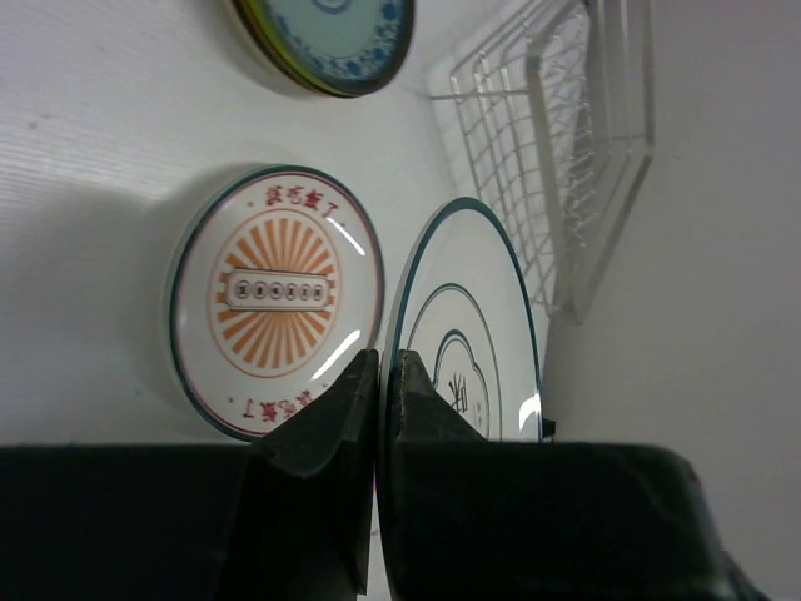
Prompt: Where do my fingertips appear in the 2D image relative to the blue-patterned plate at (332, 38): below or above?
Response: below

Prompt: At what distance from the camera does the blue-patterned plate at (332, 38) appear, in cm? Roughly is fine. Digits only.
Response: 30

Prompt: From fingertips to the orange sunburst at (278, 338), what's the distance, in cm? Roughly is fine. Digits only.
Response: 19

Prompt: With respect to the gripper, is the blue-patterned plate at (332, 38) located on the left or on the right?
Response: left

